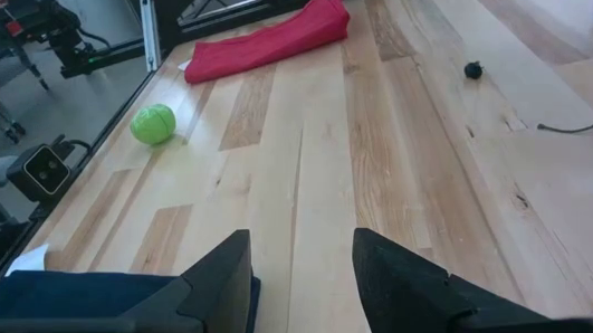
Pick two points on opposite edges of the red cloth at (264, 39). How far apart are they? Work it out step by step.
True size: about 24.1 cm
Opposite edges: (189, 65), (346, 11)
Apparent size = sqrt((346 - 189)^2 + (65 - 11)^2) = 166 px
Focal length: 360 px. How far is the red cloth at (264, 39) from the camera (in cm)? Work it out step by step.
Depth = focal length * true size / apparent size = 360 * 24.1 / 166 = 52.3 cm
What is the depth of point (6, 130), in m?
2.907
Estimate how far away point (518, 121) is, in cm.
27.3
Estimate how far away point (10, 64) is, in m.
3.344
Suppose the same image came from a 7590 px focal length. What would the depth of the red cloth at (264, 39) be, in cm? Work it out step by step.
Depth = focal length * true size / apparent size = 7590 * 24.1 / 166 = 1101.9 cm
